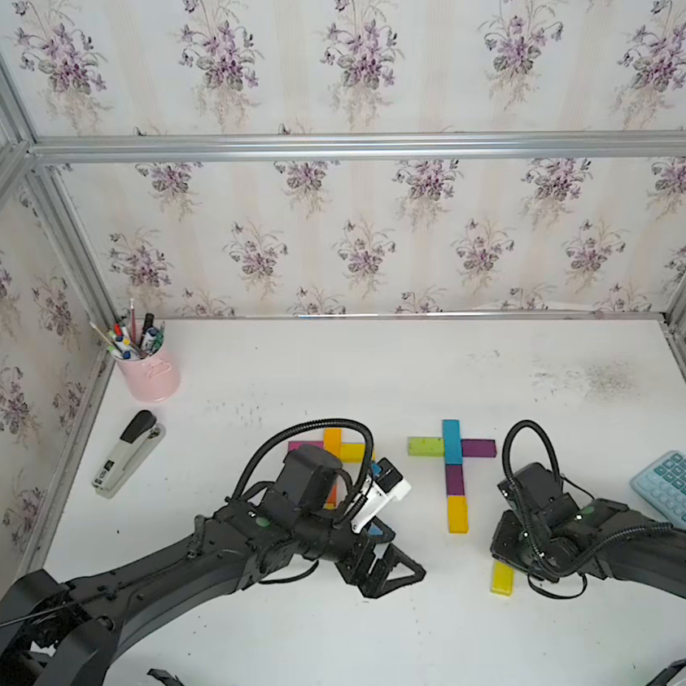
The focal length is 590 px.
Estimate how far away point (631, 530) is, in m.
0.607
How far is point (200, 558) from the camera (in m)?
0.551
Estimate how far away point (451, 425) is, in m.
1.059
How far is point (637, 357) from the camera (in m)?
1.184
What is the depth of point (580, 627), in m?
0.848
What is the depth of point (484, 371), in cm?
117.1
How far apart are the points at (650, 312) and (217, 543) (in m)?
1.065
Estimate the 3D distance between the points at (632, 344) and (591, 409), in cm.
21.9
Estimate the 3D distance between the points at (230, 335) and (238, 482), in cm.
63.3
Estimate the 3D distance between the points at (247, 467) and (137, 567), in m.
0.184
